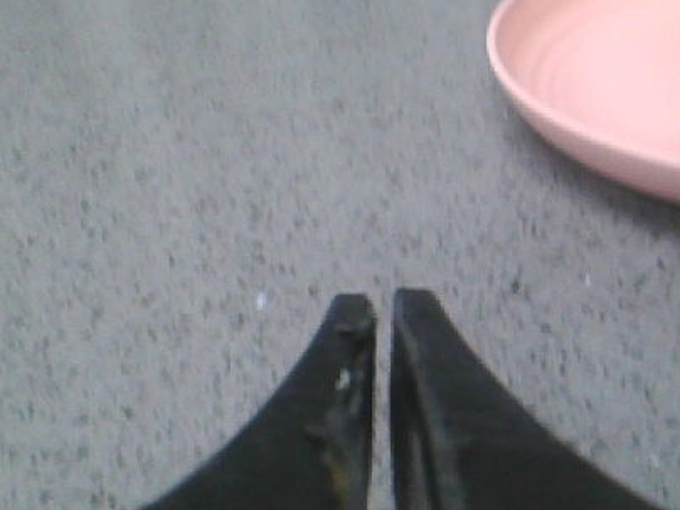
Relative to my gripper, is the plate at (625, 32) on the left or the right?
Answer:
Right.
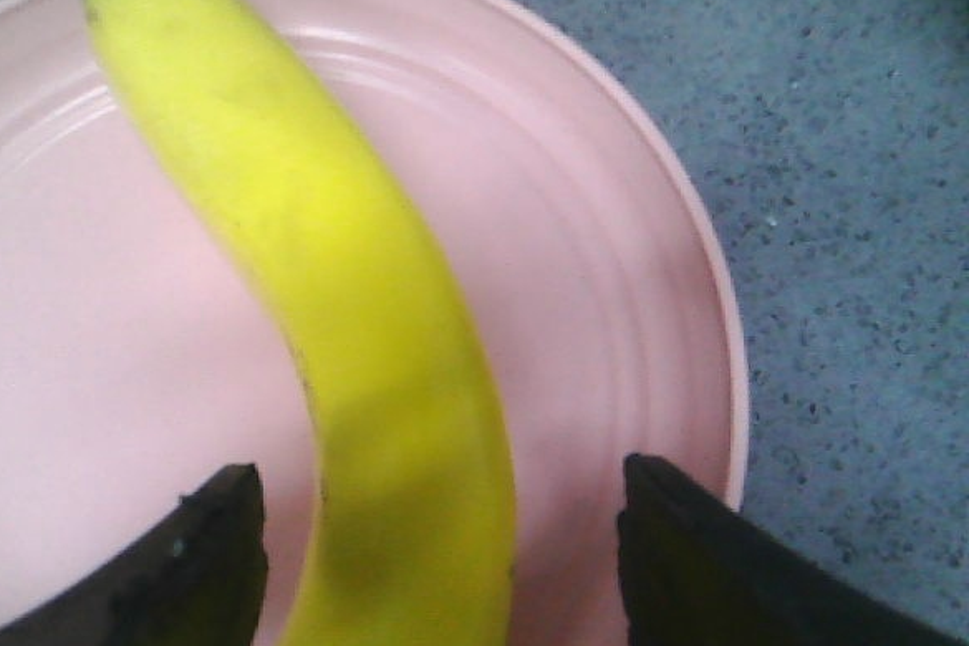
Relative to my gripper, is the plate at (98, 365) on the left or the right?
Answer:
Left.
